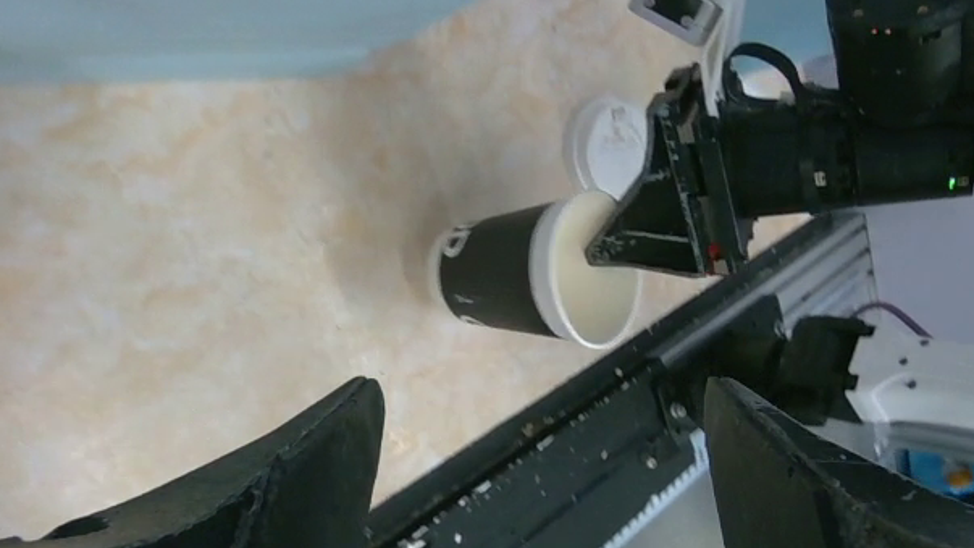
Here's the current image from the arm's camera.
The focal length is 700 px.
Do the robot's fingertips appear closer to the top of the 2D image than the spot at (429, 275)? no
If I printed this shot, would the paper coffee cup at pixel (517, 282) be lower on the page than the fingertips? no
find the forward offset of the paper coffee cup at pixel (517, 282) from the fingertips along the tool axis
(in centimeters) about 16.9 cm
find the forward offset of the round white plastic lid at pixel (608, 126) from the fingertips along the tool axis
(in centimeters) about 38.5 cm
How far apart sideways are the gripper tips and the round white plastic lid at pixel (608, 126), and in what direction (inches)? right: 2.1 in
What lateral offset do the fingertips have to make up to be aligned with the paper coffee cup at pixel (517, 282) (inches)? left: 0.5 in
